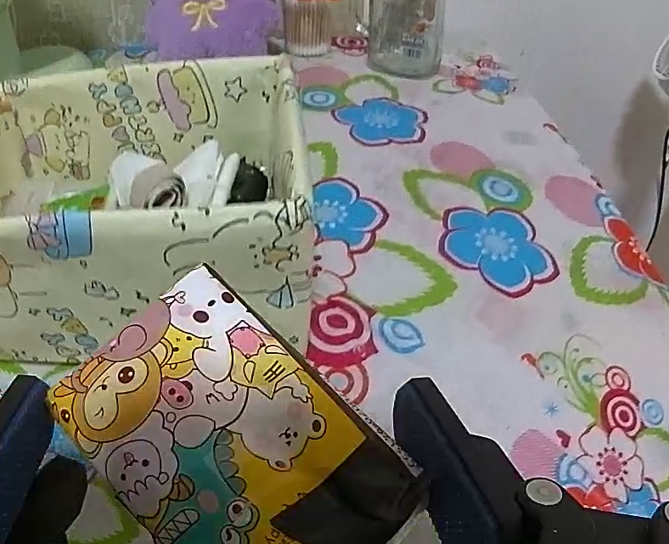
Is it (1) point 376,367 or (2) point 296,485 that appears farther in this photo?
(1) point 376,367

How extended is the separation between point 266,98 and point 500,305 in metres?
0.187

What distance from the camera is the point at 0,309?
0.203m

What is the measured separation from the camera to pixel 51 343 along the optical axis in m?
0.224

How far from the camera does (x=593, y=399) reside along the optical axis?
0.249m

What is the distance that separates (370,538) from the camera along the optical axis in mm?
88

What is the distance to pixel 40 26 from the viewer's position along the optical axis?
0.558m

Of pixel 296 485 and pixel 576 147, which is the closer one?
pixel 296 485

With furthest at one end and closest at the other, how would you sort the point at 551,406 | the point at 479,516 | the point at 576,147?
the point at 576,147, the point at 551,406, the point at 479,516

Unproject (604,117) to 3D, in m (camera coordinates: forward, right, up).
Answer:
(0.742, 0.448, 0.236)

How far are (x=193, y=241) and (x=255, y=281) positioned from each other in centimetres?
3.2

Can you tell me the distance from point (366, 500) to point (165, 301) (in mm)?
61

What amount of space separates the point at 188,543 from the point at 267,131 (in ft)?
0.900

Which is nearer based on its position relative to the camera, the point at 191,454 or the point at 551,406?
the point at 191,454

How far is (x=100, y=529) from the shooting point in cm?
18.6

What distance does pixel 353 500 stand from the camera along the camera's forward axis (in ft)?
0.302

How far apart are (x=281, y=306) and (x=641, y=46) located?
763 mm

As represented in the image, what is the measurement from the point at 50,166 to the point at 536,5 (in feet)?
2.094

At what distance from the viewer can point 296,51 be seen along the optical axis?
1.826ft

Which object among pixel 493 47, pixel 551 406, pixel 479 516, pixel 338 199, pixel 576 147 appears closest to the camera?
pixel 479 516

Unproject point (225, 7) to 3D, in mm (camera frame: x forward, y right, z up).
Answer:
(467, -100, 265)

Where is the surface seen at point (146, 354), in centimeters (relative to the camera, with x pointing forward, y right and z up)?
(10.4, -3.9, -1.8)

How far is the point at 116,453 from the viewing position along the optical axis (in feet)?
0.304
